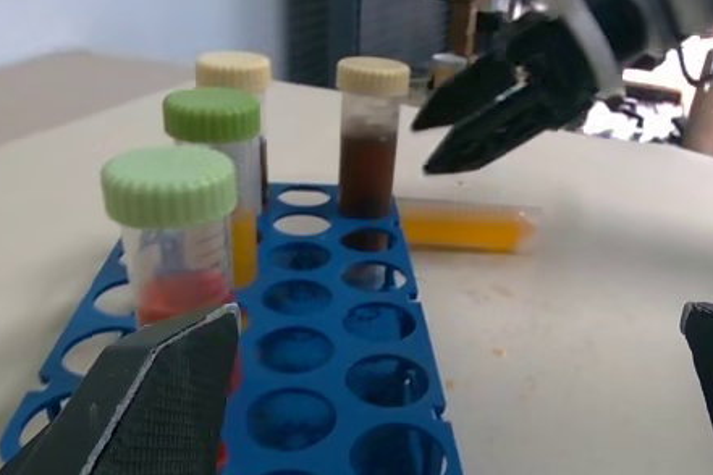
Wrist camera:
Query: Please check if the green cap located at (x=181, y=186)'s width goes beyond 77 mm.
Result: no
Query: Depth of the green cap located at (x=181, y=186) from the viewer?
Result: roughly 0.161 m
